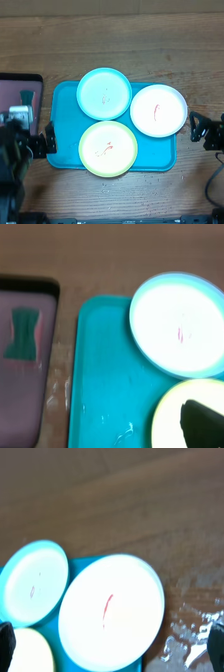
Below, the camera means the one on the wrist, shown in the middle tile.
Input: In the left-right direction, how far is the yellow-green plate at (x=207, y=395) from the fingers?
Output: right by 0.182 m
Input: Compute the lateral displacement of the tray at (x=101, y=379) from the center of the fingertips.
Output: right by 0.028 m
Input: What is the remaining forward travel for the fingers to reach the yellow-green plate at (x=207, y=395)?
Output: approximately 0.154 m
